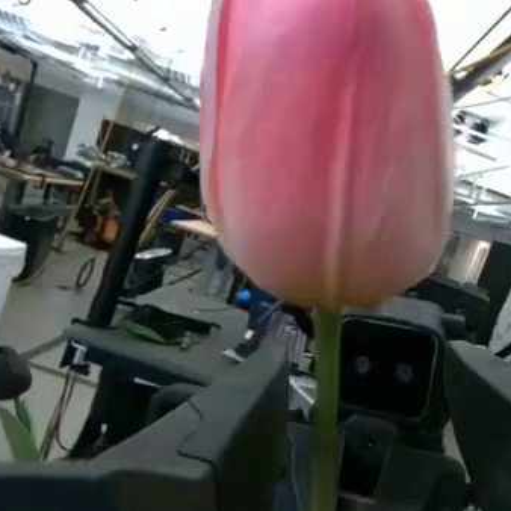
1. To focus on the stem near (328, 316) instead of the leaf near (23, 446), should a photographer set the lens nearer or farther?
nearer
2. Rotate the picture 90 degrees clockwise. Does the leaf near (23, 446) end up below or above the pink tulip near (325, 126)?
above
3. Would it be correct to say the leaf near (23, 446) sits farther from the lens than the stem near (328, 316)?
yes
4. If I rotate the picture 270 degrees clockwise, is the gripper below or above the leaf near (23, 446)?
above
